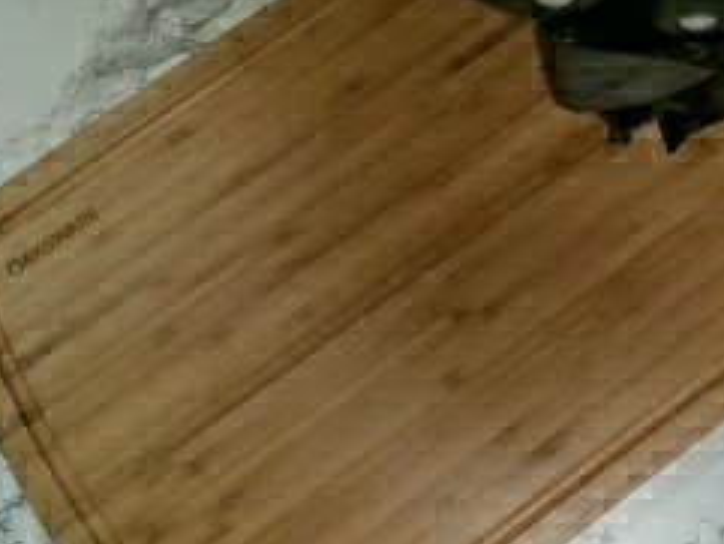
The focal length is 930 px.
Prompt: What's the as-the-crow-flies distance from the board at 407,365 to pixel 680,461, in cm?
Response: 13.3 centimeters

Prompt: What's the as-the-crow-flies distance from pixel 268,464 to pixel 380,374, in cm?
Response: 6.4 centimeters

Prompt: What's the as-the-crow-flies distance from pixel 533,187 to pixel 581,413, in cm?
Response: 10.9 centimeters

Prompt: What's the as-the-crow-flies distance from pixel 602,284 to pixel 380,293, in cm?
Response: 10.4 centimeters

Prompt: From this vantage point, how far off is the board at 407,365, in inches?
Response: 16.7 inches

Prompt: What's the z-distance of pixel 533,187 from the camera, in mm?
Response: 435 millimeters

